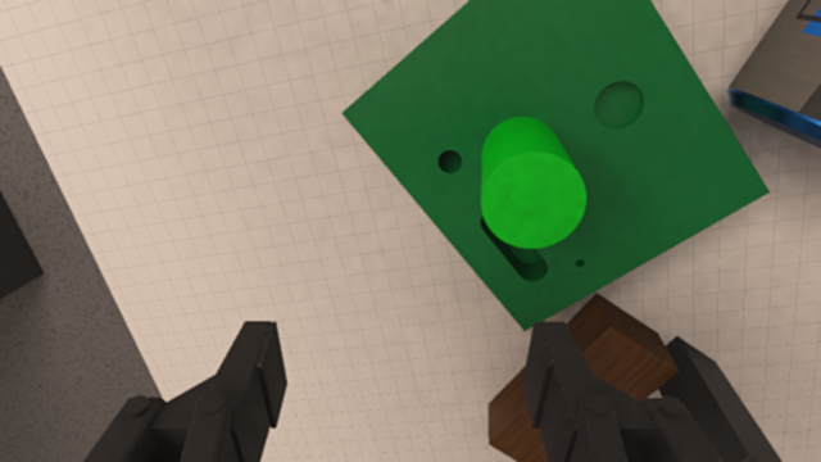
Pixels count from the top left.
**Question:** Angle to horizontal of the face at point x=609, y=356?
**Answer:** about 0°

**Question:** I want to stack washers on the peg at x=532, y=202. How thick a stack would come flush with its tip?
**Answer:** about 6 cm

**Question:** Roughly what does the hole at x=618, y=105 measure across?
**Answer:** about 2 cm

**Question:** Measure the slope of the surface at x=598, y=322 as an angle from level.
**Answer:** about 90°

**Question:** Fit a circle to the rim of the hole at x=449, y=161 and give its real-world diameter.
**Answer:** about 1 cm

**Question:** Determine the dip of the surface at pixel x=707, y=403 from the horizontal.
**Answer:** about 90°

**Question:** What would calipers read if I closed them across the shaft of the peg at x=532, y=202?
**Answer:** about 3 cm

